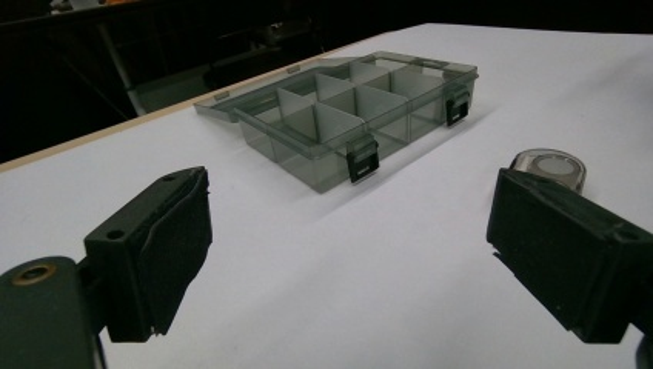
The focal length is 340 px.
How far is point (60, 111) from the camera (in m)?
1.509
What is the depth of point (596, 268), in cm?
6.3
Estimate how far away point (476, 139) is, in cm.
28.7
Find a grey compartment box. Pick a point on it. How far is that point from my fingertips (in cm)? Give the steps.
Where the fingertips would meet: at (356, 190), depth ~ 11.2 cm
Grey compartment box: at (336, 111), depth ~ 26.7 cm
Ahead = object depth - fingertip depth = 26.7 - 11.2 = 15.5 cm
Right of the fingertips ~ -0.2 cm
Down from the fingertips ~ -6.0 cm
Total distance = sqrt(ahead**2 + right**2 + down**2) = sqrt(15.5**2 + (-0.2)**2 + (-6.0)**2) = 16.6 cm
